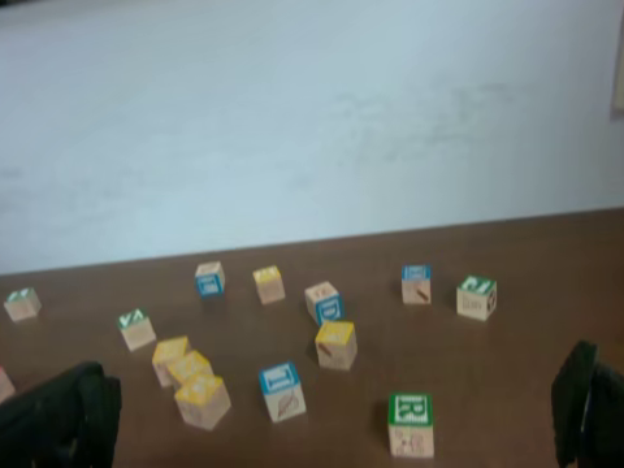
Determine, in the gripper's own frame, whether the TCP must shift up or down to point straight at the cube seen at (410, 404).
Down
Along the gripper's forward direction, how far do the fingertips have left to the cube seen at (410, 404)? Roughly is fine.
0.15 m
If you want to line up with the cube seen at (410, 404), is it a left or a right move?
Right
